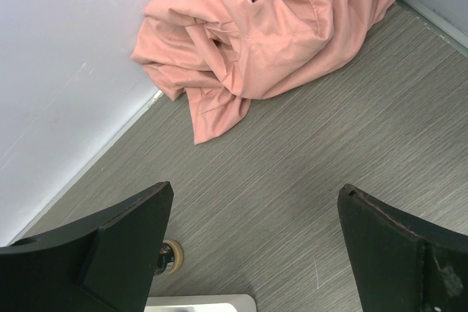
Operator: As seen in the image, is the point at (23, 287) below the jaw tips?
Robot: Yes.
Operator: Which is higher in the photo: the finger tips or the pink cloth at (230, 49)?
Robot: The pink cloth at (230, 49).
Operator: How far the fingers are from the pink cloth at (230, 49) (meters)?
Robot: Approximately 0.223 meters.
